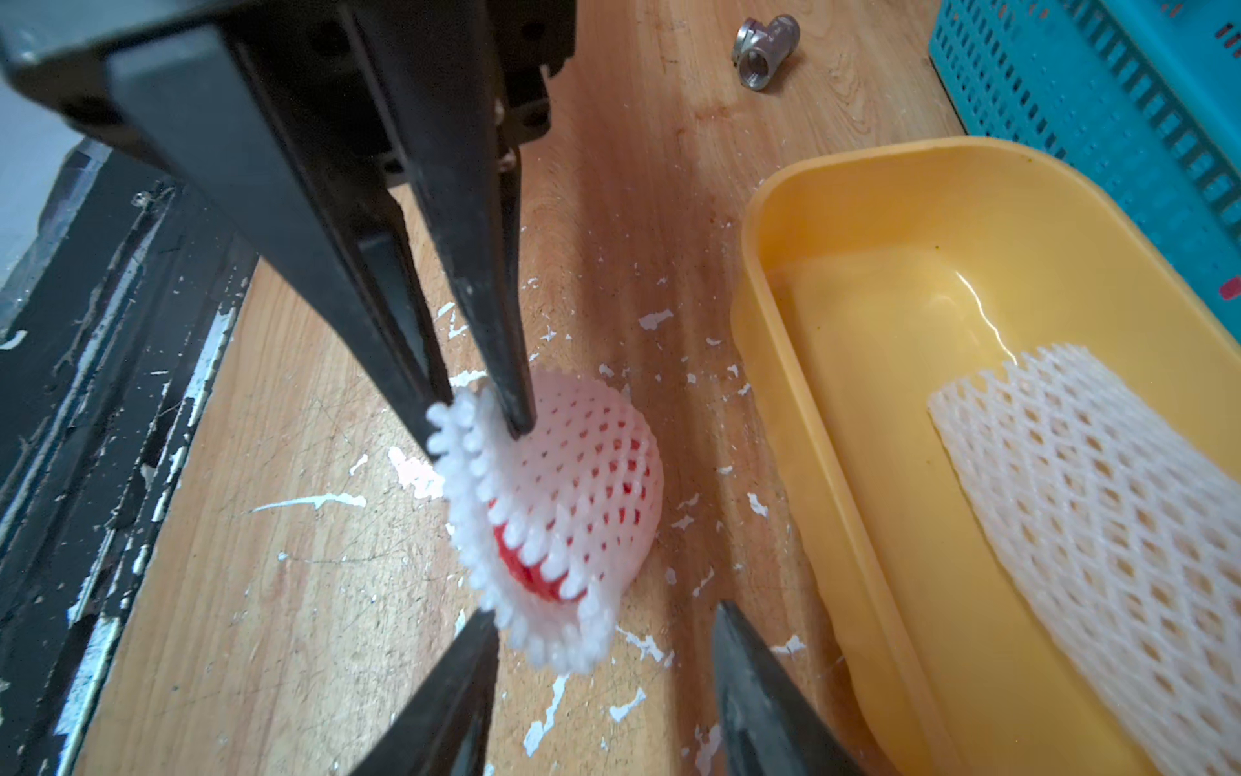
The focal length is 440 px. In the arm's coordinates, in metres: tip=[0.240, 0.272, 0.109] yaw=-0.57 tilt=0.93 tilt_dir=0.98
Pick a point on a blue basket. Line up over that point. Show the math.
Blue basket: pixel (1109, 85)
Where the gripper would land: (608, 624)
Gap right in the picture ≈ 0.220 m
Gap up in the picture ≈ 0.199 m
Picture right, in the arm's axes = (cos(yaw), sin(yaw)) = (cos(-0.57), sin(-0.57)) = (0.842, -0.540)
Picture up, in the arm's axes = (-sin(yaw), cos(yaw)) = (0.540, 0.842)
Move = gap right × picture right + gap up × picture up = 0.220 × (0.842, -0.540) + 0.199 × (0.540, 0.842) = (0.293, 0.049) m
Target = tip + move = (0.240, 0.272) + (0.293, 0.049) = (0.533, 0.321) m
Distance to move = √(0.293² + 0.049²) = 0.297 m
Lined up already (within 0.02 m)? 0.297 ≥ 0.02, so no
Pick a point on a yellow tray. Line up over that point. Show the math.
Yellow tray: pixel (933, 257)
Where the gripper would land: (608, 624)
Gap right in the picture ≈ 0.185 m
Gap up in the picture ≈ 0.172 m
Picture right, in the arm's axes = (cos(yaw), sin(yaw)) = (cos(-0.57), sin(-0.57)) = (0.842, -0.540)
Picture up, in the arm's axes = (-sin(yaw), cos(yaw)) = (0.540, 0.842)
Move = gap right × picture right + gap up × picture up = 0.185 × (0.842, -0.540) + 0.172 × (0.540, 0.842) = (0.249, 0.045) m
Target = tip + move = (0.240, 0.272) + (0.249, 0.045) = (0.489, 0.317) m
Distance to move = √(0.249² + 0.045²) = 0.253 m
Lined up already (within 0.02 m)? 0.253 ≥ 0.02, so no
